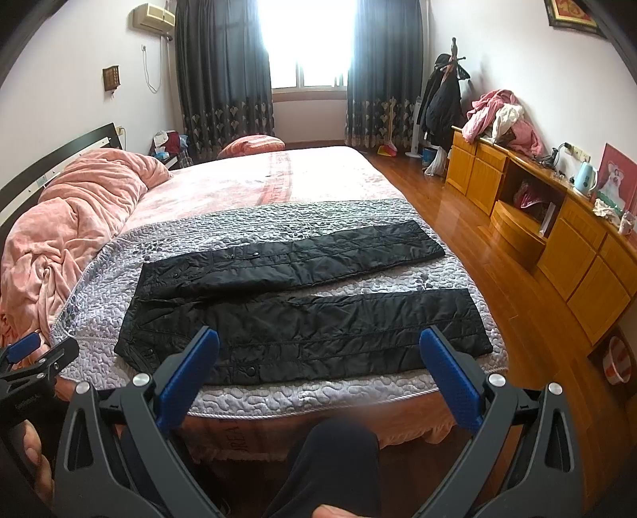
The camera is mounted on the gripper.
Please report the distance between the lens and pixel (342, 88).
A) 5.81 m B) 1.35 m C) 2.80 m
-> C
Please tell me the depth of pixel (459, 216) as seen from the camera.
A) 0.85 m B) 1.85 m C) 0.39 m D) 0.18 m
-> B
Pixel (198, 236) — depth?
A) 0.57 m B) 0.82 m
-> B
Estimate how far from the lens pixel (503, 122) is.
A) 2.05 m B) 1.32 m
-> B
Which of pixel (314, 242) and pixel (383, 67) is at the greater distance from the camera?
A) pixel (383, 67) B) pixel (314, 242)
-> A
How far are pixel (383, 67) and pixel (503, 122) from each other?
A) 4.28 m B) 8.79 m C) 18.04 m D) 2.08 m
-> D
